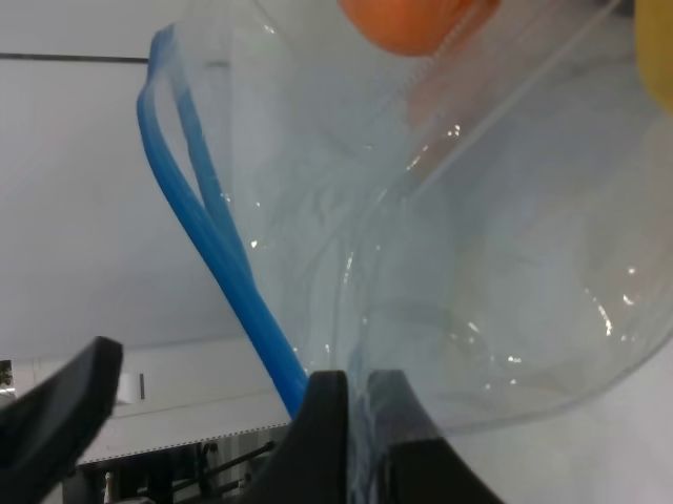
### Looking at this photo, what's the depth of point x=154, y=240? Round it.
Around 85 cm

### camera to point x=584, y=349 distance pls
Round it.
Around 28 cm

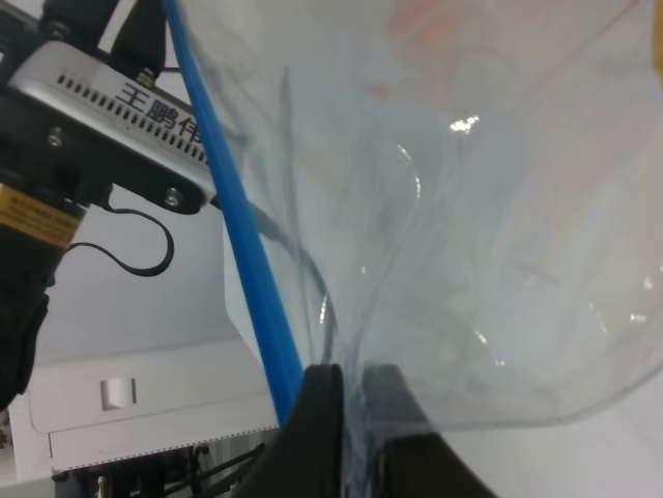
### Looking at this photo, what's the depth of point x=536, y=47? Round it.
Around 28 cm

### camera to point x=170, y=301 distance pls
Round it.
Around 93 cm

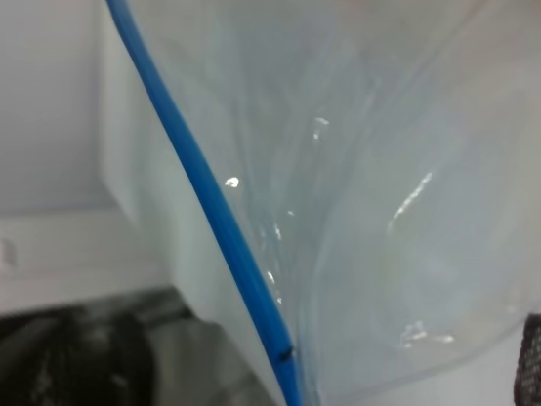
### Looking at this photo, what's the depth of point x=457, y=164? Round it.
Around 27 cm

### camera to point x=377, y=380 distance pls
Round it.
Around 33 cm

